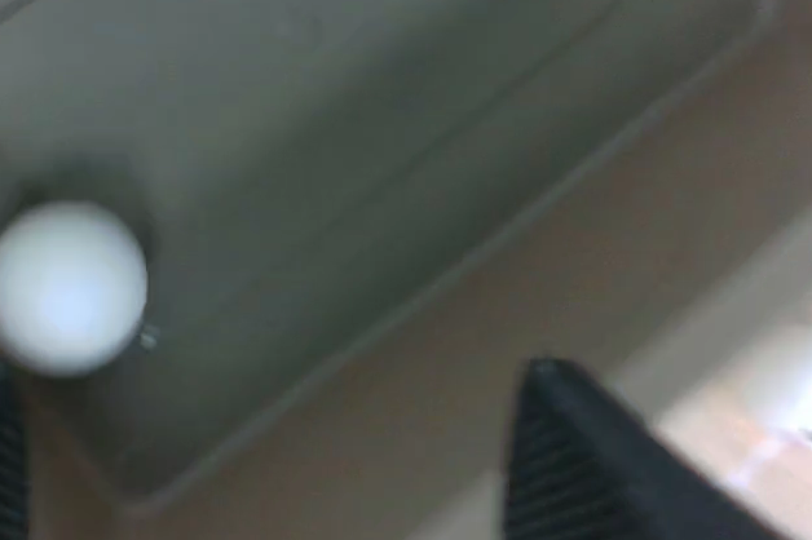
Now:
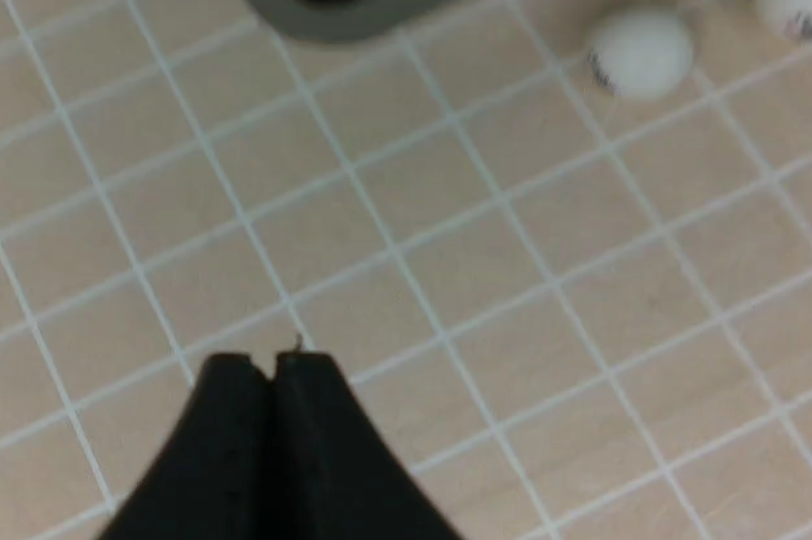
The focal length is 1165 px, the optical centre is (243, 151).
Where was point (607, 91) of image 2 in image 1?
hidden
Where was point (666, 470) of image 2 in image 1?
out of view
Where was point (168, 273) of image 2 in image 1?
out of view
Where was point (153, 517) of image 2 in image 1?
on the gripper
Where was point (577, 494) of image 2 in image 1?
out of view
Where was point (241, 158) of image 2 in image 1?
out of view
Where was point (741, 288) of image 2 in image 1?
out of view
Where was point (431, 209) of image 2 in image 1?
out of view
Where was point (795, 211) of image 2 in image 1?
out of view
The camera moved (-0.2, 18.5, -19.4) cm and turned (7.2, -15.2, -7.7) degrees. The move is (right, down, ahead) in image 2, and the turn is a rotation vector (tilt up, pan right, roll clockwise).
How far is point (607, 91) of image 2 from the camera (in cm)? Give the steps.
Match in image 1: hidden, so can't triangulate
Estimated depth: about 47.3 cm
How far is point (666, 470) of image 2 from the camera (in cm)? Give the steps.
Match in image 1: out of view, so can't triangulate
Estimated depth: about 43.0 cm
